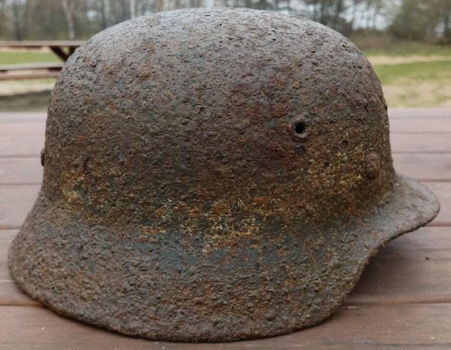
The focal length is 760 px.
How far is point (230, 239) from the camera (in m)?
0.500
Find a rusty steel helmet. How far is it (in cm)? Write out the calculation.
Pixel: (212, 179)
Edge pixels: (15, 240), (386, 129)
Size in pixels = √((386 − 15)² + (240 − 129)²) = 387 px
Physical size ≈ 25.5 cm
Depth = focal length × physical size ÷ size in pixels = 760 × 25.5 ÷ 387 = 50.1 cm
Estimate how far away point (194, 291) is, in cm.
49.1
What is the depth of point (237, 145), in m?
0.489
